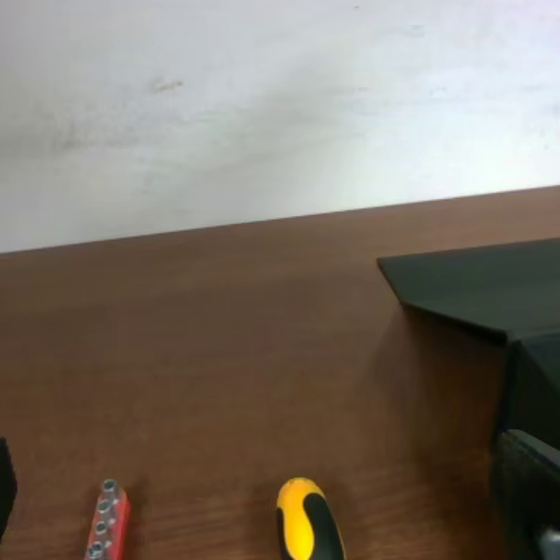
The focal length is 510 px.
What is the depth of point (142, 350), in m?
0.426
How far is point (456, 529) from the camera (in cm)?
26.1
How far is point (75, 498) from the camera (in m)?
0.300
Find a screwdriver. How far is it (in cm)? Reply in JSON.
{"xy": [307, 523], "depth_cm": 23.9}
